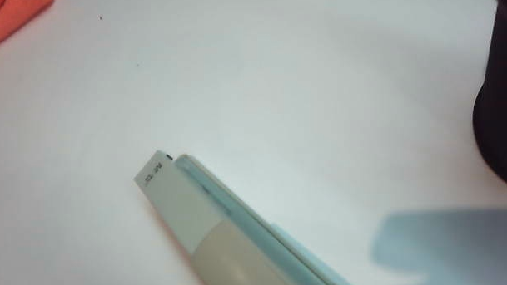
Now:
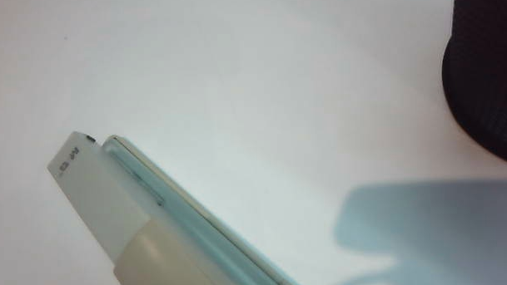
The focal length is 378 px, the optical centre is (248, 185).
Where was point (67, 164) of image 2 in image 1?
[151, 176]
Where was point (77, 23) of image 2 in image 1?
[151, 55]
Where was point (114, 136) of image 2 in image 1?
[185, 155]
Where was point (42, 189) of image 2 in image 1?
[119, 197]
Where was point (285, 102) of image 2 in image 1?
[337, 135]
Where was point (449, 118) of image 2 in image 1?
[478, 157]
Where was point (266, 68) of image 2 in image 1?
[321, 105]
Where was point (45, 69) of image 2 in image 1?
[121, 93]
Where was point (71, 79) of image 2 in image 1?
[145, 103]
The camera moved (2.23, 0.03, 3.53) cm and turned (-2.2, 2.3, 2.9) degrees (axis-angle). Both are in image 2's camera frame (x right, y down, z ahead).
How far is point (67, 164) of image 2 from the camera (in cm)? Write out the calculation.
Match in image 1: (151, 176)
Lens distortion: small
Corrected for the turn = (151, 176) rotated by (2.2, -2.3, -2.9) degrees = (134, 167)
Disparity in x = 134 - 67 = 67 px
Pixels from centre = 134 - 248 = -114 px
Depth = (focal length * move right - pixels from centre * move ahead) / disparity = (378 * 2.23 - (-114) * 3.53) / 67 = (842.94 - (-402.42)) / 67 = 1245.36 / 67 = 18.6 cm
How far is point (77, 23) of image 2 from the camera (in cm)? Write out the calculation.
Match in image 1: (151, 55)
Lens distortion: small
Corrected for the turn = (151, 55) rotated by (2.2, -2.3, -2.9) degrees = (126, 43)
Disparity in x = 126 - 77 = 49 px
Pixels from centre = 126 - 248 = -122 px
Depth = (focal length * move right - pixels from centre * move ahead) / disparity = (378 * 2.23 - (-122) * 3.53) / 49 = (842.94 - (-430.66)) / 49 = 1273.6 / 49 = 26.0 cm
